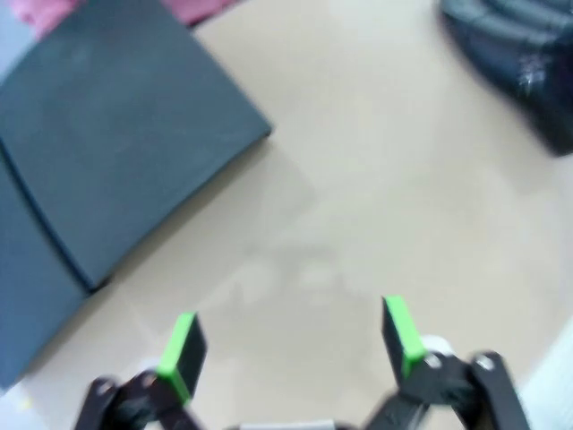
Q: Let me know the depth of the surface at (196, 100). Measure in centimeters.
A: 26.2 centimeters
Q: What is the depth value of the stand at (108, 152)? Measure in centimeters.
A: 25.1 centimeters
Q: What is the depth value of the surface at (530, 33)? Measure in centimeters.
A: 28.6 centimeters
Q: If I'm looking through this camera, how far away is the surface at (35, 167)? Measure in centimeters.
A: 23.8 centimeters
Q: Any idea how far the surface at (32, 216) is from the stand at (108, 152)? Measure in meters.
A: 0.101 meters
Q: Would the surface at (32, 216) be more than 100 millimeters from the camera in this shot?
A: Yes
